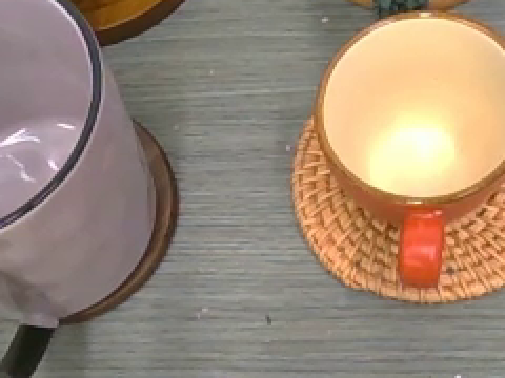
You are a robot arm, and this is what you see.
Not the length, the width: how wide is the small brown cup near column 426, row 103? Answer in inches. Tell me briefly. The small brown cup near column 426, row 103: about 2.5 in.
